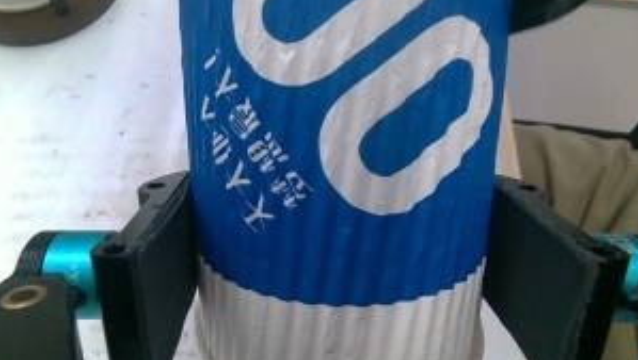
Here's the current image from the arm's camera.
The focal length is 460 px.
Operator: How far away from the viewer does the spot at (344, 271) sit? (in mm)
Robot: 72
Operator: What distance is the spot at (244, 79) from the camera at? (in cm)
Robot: 6.6
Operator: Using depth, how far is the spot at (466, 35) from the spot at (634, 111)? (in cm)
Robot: 109.3
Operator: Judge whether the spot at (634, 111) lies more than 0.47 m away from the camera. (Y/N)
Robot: Y.
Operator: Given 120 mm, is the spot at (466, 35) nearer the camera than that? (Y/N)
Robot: Y.
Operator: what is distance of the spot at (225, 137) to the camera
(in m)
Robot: 0.071
